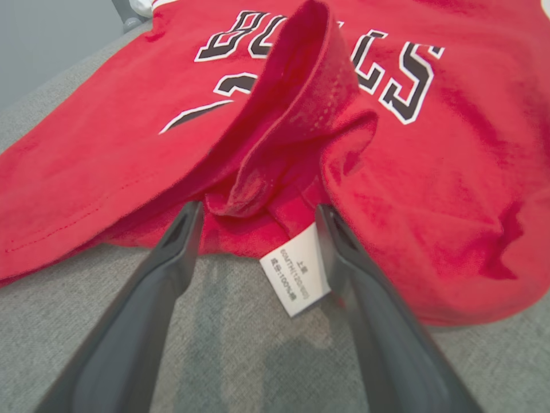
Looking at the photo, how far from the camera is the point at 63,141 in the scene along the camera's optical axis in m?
0.15

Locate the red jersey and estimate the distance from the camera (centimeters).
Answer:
(454,172), 13.5 centimeters

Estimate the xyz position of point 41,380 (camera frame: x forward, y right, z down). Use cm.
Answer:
(10.2, -9.4, 7.1)

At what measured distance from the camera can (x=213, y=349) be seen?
0.354 feet

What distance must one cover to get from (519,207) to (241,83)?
0.15 meters

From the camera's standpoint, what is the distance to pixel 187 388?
103 millimetres

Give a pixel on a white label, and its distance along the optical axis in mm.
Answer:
(297, 275), 106 mm

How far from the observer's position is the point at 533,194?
122 mm

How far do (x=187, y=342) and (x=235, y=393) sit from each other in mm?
26

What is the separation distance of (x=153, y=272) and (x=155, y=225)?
5.0 centimetres

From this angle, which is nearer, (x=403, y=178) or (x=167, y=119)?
(x=403, y=178)

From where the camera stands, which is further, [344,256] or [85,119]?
[85,119]

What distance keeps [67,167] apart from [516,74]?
25.0cm

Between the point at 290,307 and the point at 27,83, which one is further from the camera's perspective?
the point at 27,83

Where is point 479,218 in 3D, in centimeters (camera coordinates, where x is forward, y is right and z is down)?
(12.2, 8.4, 0.5)

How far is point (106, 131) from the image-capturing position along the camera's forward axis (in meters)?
0.16

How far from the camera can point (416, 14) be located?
0.624ft

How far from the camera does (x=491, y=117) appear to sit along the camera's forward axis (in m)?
0.14

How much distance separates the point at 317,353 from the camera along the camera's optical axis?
0.356 feet
